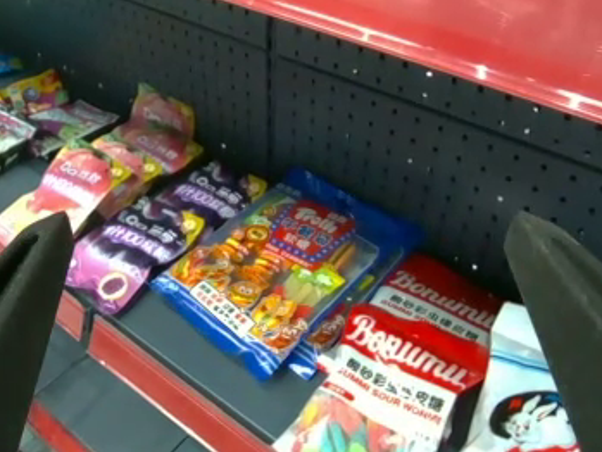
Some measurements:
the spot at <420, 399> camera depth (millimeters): 475
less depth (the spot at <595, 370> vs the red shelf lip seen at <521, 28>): spot at <595, 370>
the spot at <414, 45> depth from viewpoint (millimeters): 174
